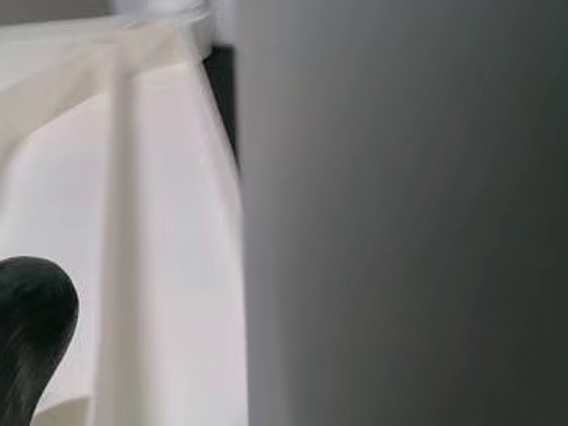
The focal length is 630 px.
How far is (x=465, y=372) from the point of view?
65 millimetres

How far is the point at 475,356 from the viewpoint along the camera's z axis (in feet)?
0.208

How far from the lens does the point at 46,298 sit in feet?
0.285

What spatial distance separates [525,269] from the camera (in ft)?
0.191

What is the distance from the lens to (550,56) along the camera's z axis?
3.28 inches

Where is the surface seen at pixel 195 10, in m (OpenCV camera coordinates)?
(-0.076, -0.173, 0.529)

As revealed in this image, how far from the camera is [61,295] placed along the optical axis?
93 mm

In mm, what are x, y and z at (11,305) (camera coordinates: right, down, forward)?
(-36, 12, 78)

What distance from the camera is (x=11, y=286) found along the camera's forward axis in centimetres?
8.3

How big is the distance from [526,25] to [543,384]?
0.158ft

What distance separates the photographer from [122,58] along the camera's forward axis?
0.468 meters

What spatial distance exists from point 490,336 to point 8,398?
5.5 centimetres

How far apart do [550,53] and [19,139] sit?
34.8 cm

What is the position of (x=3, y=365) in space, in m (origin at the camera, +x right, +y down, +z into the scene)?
(-0.034, 0.019, 0.072)

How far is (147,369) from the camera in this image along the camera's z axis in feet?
0.637
